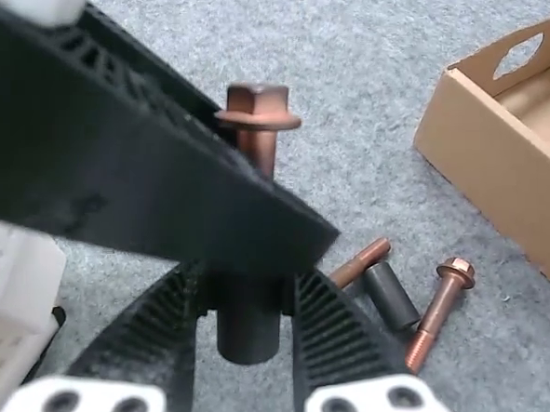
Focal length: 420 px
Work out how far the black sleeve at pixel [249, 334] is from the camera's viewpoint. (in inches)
About 4.8 inches.
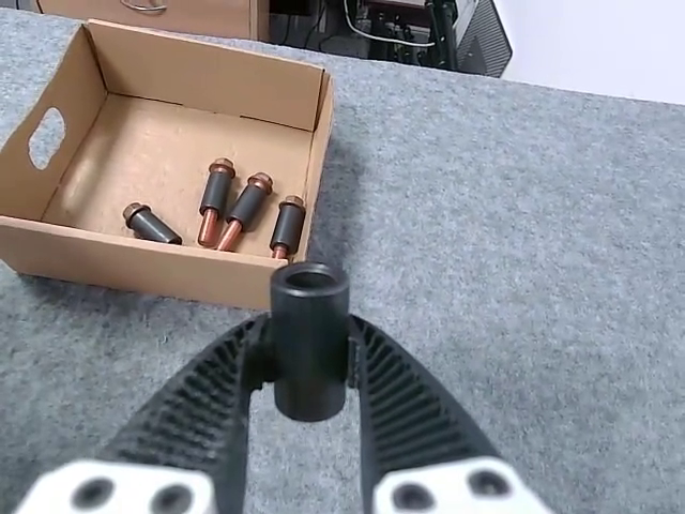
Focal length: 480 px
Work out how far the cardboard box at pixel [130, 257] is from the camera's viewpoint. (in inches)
About 11.4 inches.
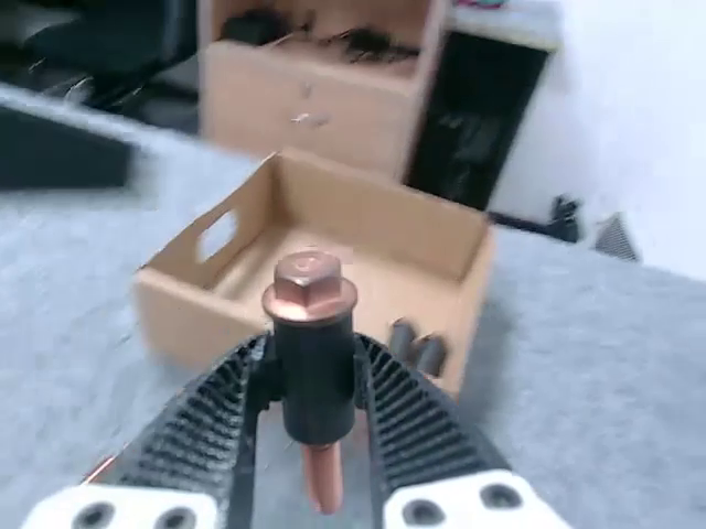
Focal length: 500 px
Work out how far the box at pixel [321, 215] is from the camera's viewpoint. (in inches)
About 17.5 inches.
